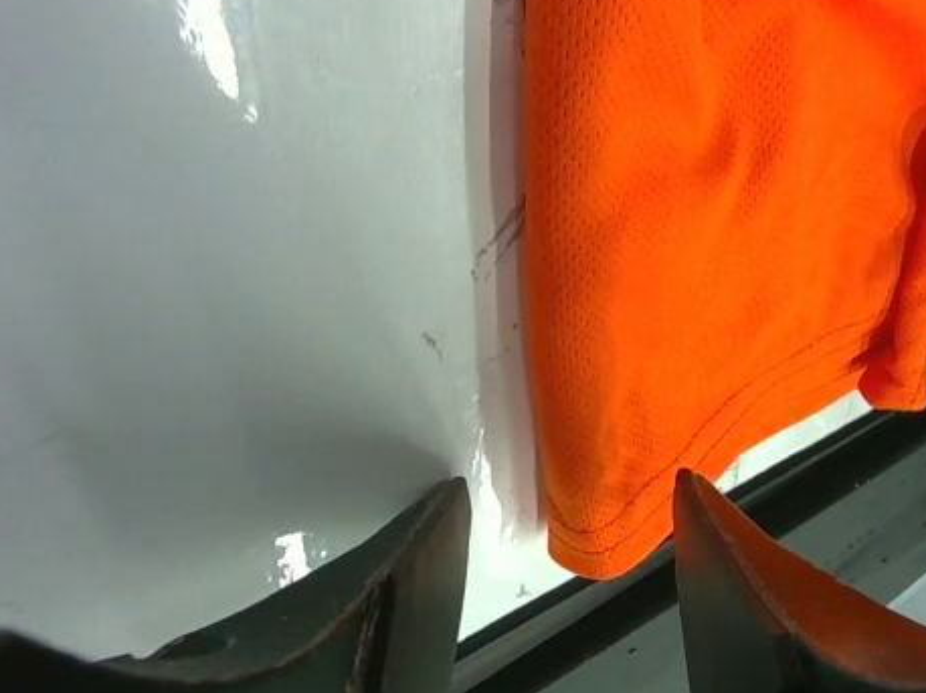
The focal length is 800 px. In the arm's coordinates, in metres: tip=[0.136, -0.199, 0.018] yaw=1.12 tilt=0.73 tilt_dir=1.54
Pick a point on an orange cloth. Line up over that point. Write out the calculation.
Orange cloth: at (807, 112)
Going straight down, the gripper lands at: (564, 491)
Error right in the picture ≈ 0.058 m
Error up in the picture ≈ 0.061 m
Picture right, in the arm's axes = (cos(yaw), sin(yaw)) = (cos(1.12), sin(1.12)) = (0.436, 0.900)
Picture up, in the arm's axes = (-sin(yaw), cos(yaw)) = (-0.900, 0.436)
Move = error right * picture right + error up * picture up = 0.058 * (0.436, 0.900) + 0.061 * (-0.900, 0.436) = (-0.030, 0.079) m
Target = tip + move = (0.136, -0.199) + (-0.030, 0.079) = (0.106, -0.120) m
Distance to move = sqrt((-0.030)^2 + 0.079^2) = 0.085 m
Lined up to begin with (within 0.02 m)? 0.085 >= 0.02, so no
